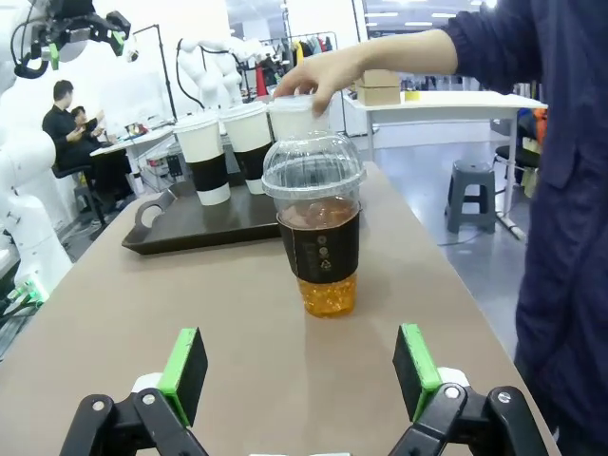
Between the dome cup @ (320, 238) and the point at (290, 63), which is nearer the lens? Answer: The dome cup @ (320, 238)
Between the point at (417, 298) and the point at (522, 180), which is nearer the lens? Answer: The point at (417, 298)
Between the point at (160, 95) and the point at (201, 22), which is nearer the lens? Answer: The point at (160, 95)
